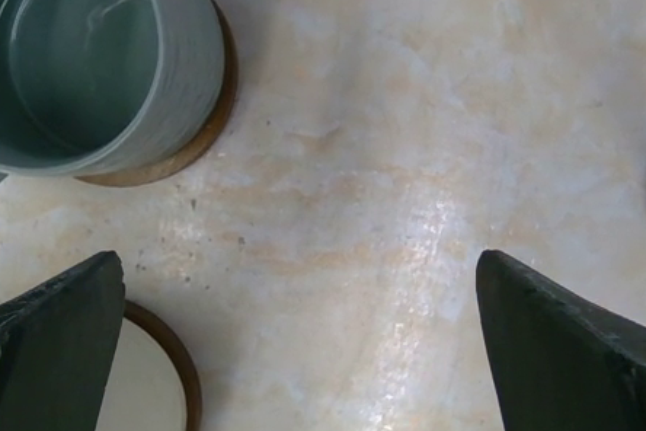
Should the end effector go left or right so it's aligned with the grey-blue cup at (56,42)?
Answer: left
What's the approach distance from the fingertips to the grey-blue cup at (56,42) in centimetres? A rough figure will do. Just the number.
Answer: 15
